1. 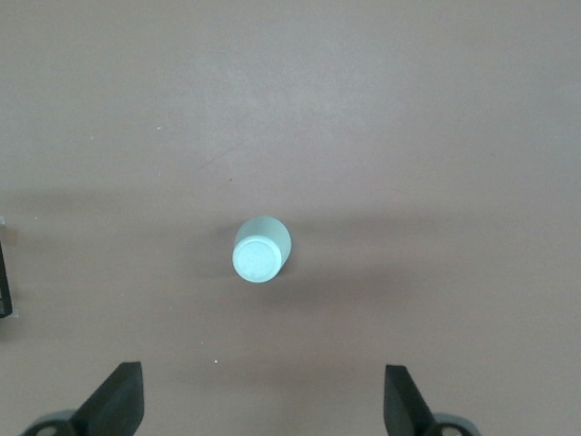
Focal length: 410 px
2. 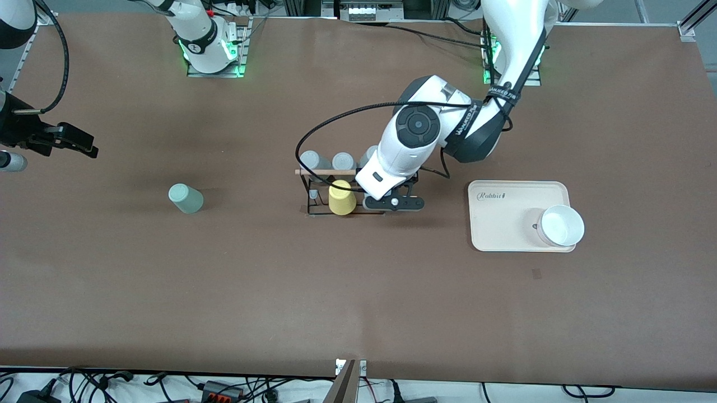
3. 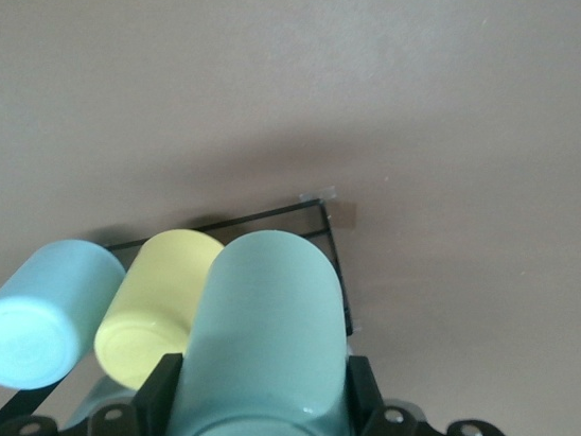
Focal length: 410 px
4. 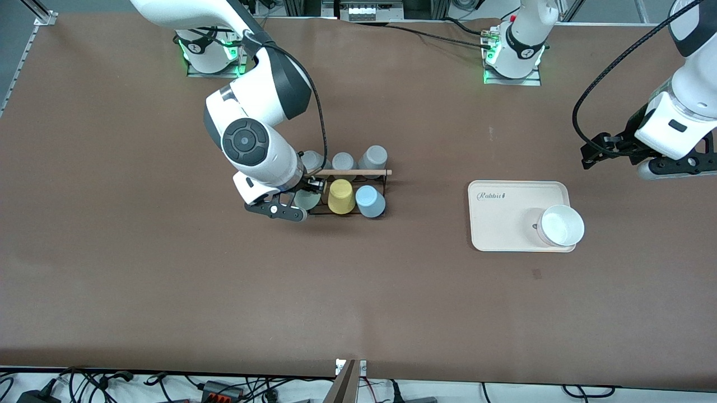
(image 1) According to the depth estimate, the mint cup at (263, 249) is 45.4 cm from the camera.
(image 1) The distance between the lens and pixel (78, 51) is 51.6 cm.
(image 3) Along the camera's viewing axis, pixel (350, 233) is 35.7 cm out.
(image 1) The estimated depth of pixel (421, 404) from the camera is 11.9 cm.
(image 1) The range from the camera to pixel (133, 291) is 56.3 cm.
